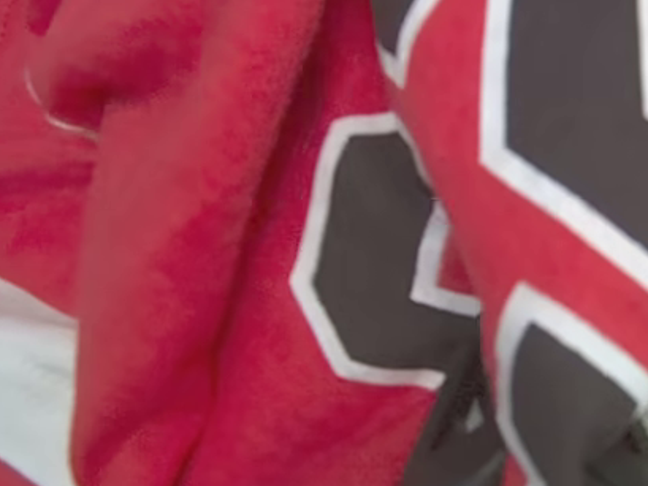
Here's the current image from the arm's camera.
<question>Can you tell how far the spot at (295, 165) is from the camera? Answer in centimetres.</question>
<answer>I'd say 10.3 cm.</answer>
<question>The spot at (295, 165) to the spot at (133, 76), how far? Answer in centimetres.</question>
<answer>It's about 3.2 cm.</answer>
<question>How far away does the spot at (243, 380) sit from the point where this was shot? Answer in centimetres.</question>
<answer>11.0 cm, roughly.</answer>
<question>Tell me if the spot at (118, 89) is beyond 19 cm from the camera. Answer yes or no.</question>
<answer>No.</answer>
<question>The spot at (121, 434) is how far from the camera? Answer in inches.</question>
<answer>The depth is 4.5 in.</answer>
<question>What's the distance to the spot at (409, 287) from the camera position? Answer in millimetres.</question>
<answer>Roughly 97 mm from the viewpoint.</answer>
